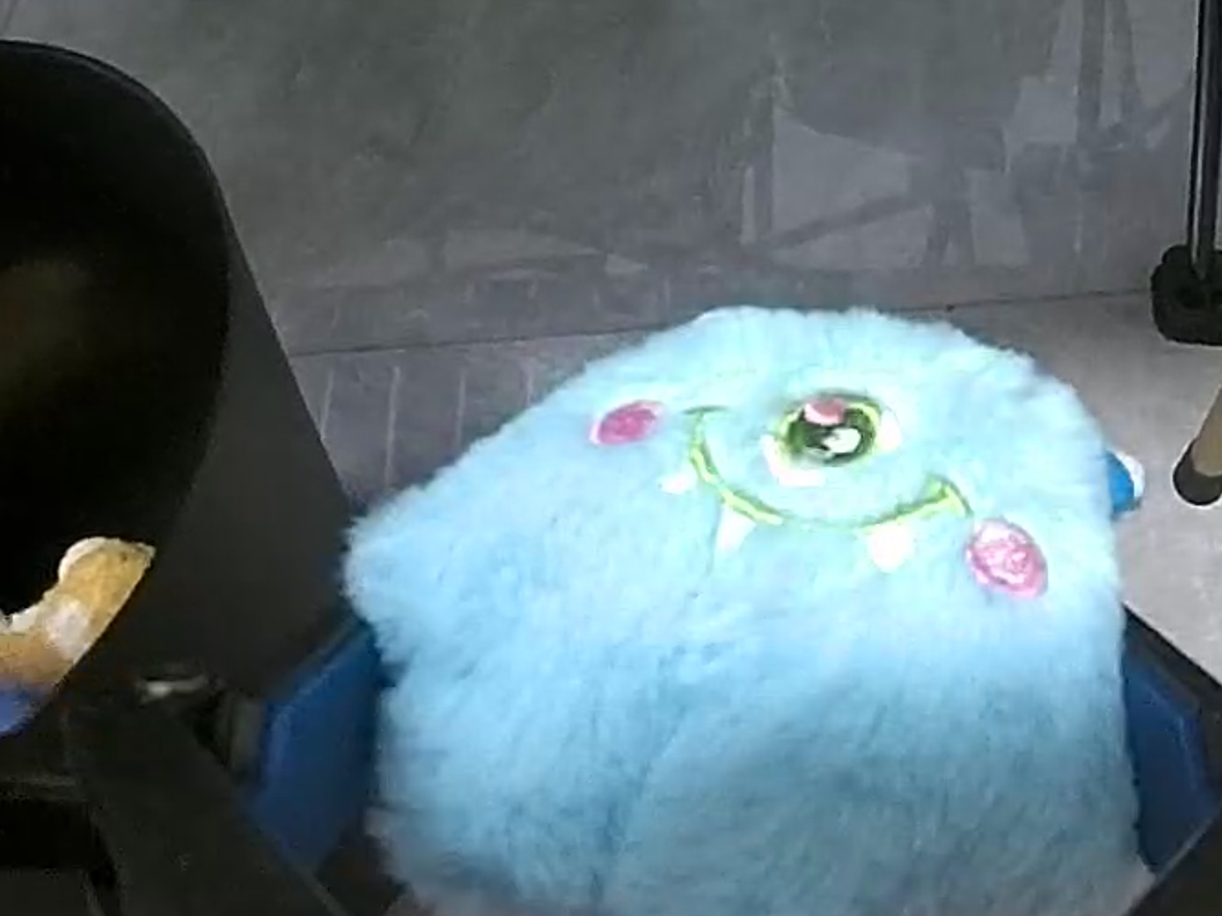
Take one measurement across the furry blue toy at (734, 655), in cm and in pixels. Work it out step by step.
Actual size ≈ 6.6 cm
Edges: (373, 644), (1124, 667)
Size in pixels = sqrt((1124 - 373)^2 + (667 - 644)^2) = 751 px
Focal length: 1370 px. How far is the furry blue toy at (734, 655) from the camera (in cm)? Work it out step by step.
Distance from the camera = focal length * actual size / size in pixels = 1370 * 6.6 / 751 = 12.0 cm
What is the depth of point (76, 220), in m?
0.368
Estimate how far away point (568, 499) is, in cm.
12.4
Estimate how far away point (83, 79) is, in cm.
31.2
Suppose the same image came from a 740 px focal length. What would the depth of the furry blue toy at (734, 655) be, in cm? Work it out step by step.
Distance from the camera = focal length * actual size / size in pixels = 740 * 6.6 / 751 = 6.5 cm
